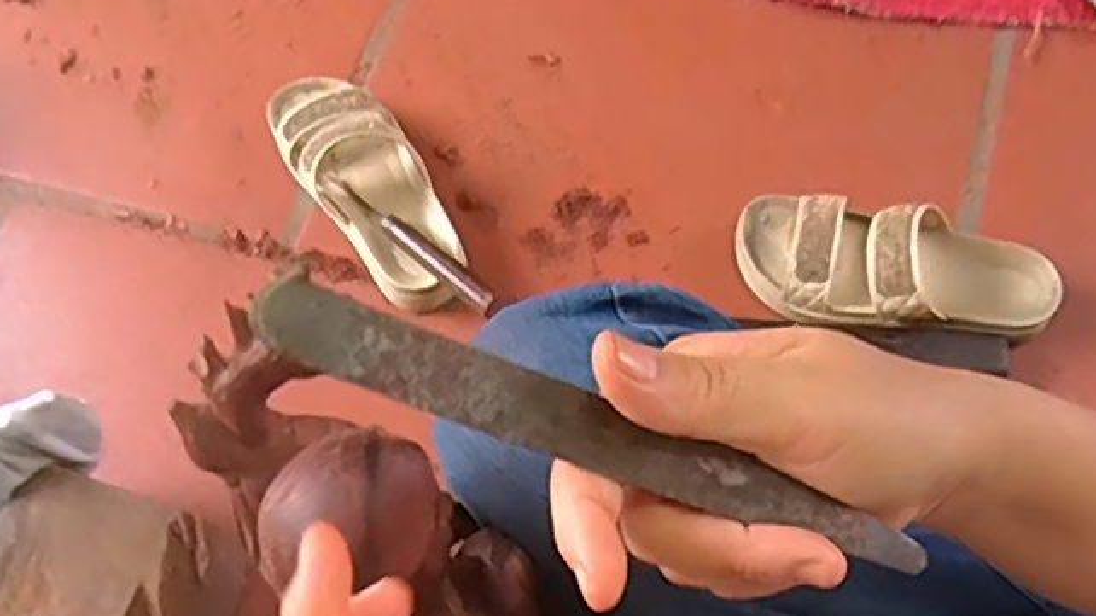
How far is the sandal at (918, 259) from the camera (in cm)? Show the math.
Opposite edges: (733, 253), (1061, 277)
Physical size ≈ 23.7 cm
Size in pixels = sqrt((1061 - 733)^2 + (277 - 253)^2) = 329 px
Focal length ≈ 960 px
Depth = focal length * physical size / size in pixels = 960 * 23.7 / 329 = 69.2 cm
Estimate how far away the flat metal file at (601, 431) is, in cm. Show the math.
Opposite edges: (252, 299), (917, 570)
Physical size ≈ 17.5 cm
Size in pixels = sqrt((917 - 252)^2 + (570 - 299)^2) = 718 px
Depth = focal length * physical size / size in pixels = 960 * 17.5 / 718 = 23.4 cm
